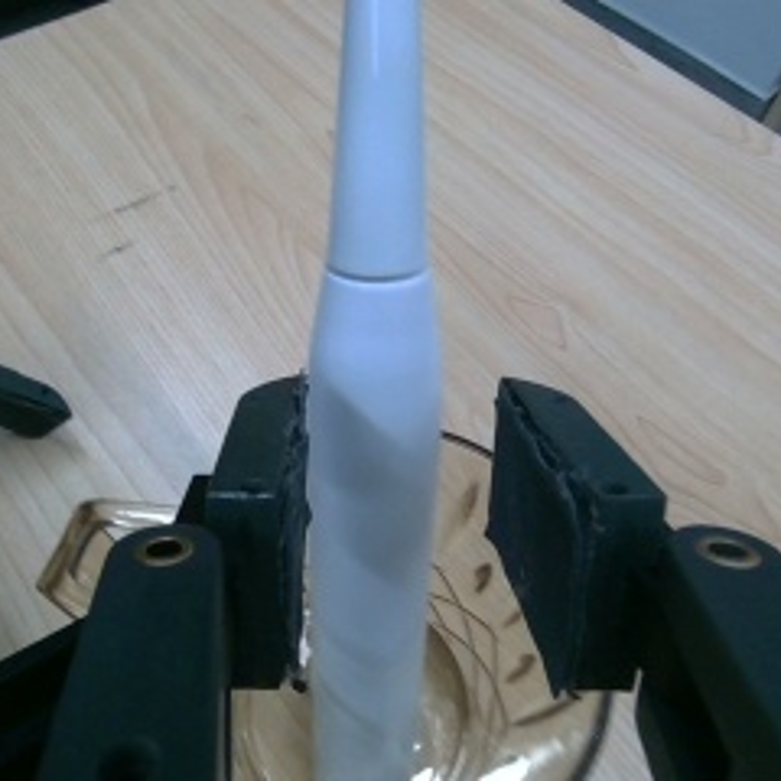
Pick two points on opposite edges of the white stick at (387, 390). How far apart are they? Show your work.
Physical span ≈ 1.7 cm
Edge pixels: (310, 390), (437, 390)
Span in pixels = 437 - 310 = 127 px
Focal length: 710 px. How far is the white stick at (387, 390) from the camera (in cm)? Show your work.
Distance from the camera = focal length · physical span / span in pixels = 710 · 1.7 / 127 = 9.5 cm
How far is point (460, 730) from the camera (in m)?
0.194
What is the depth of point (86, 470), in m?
0.241
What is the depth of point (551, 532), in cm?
8.0
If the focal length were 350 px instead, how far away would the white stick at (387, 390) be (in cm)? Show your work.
Distance from the camera = focal length · physical span / span in pixels = 350 · 1.7 / 127 = 4.7 cm
